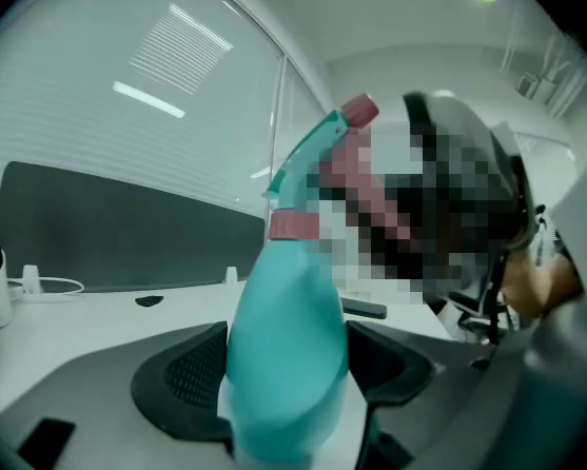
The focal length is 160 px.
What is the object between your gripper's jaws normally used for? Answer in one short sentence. It is used to spray liquid, such as water or cleaner.
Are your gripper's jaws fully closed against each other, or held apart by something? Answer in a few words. Held apart by something.
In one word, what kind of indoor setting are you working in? Office
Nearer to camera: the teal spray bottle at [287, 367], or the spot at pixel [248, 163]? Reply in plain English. Looking at the teal spray bottle at [287, 367] and the spot at pixel [248, 163], what sits nearer the lens is the teal spray bottle at [287, 367].
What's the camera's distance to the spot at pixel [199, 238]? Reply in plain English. The z-distance from the camera to the spot at pixel [199, 238] is 42.6 cm.
